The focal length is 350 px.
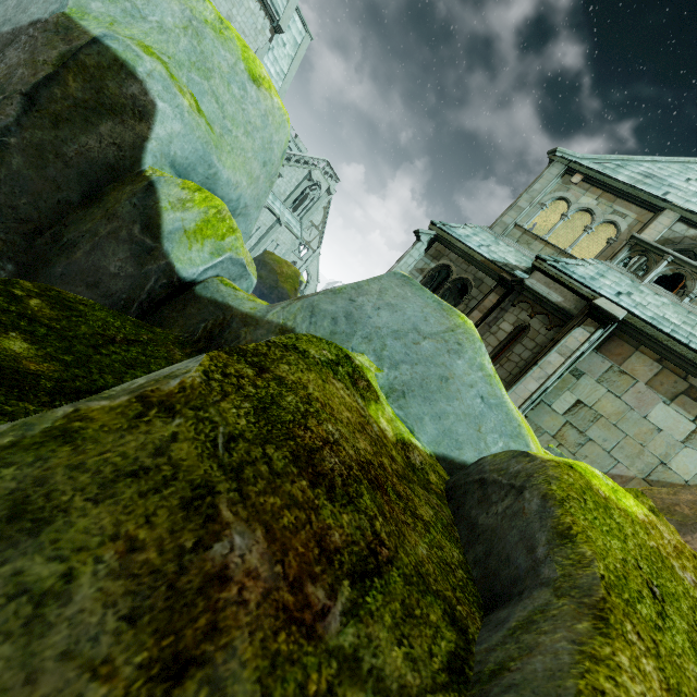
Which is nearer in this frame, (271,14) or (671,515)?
(671,515)

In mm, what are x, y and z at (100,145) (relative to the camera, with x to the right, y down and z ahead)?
(-1834, -1504, 2580)

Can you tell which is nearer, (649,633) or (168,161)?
(649,633)

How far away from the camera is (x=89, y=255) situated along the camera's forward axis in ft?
8.25

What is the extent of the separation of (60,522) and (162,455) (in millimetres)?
166

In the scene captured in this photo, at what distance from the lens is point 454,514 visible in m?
1.51

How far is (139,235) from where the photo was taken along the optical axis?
102 inches

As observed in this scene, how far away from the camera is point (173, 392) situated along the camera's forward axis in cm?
78

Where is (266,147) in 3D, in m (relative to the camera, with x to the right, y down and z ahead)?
(-0.91, -2.22, 3.84)

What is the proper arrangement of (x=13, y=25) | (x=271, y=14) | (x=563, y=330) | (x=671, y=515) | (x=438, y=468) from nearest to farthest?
(x=438, y=468)
(x=13, y=25)
(x=671, y=515)
(x=563, y=330)
(x=271, y=14)

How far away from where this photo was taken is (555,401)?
938 centimetres

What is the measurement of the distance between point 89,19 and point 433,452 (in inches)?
151

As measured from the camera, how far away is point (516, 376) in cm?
968

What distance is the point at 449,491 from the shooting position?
172 centimetres

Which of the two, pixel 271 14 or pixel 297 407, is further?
pixel 271 14

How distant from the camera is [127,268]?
2576 millimetres

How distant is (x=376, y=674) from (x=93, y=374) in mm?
1641

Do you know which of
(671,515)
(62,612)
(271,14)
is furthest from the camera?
(271,14)

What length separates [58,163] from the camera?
2.46 meters

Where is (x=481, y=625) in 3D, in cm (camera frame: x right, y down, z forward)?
(33, 68, 86)

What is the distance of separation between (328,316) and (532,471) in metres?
1.69

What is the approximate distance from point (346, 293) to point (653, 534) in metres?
2.10

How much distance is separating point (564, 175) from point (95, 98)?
16.6 meters
